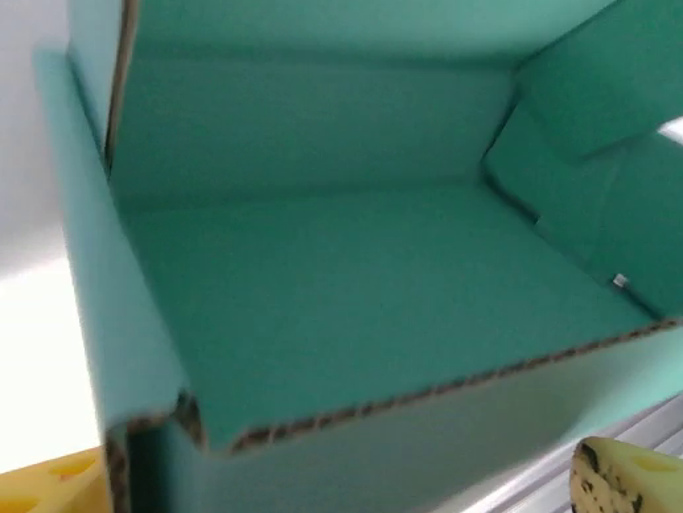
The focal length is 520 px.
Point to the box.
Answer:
(373,287)

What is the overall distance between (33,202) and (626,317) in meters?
0.17

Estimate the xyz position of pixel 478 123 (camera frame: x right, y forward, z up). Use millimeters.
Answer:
(46, 174, 45)

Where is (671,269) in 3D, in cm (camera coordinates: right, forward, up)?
(9.6, 14.7, -0.4)

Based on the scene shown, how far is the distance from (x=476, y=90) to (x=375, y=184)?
1.71 inches

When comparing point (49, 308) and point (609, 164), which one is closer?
point (49, 308)

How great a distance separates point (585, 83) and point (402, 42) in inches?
2.32

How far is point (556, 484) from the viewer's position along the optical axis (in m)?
0.27

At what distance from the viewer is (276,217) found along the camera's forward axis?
0.15 m

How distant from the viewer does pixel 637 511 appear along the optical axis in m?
0.07

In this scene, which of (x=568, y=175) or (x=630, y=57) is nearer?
(x=630, y=57)

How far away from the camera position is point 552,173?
0.17 meters

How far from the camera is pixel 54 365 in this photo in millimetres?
142

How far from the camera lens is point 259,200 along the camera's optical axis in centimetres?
15.3

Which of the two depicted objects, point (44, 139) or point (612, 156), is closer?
point (44, 139)

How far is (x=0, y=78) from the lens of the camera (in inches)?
4.82

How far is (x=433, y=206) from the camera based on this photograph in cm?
17.3

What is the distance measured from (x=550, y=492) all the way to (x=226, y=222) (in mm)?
234
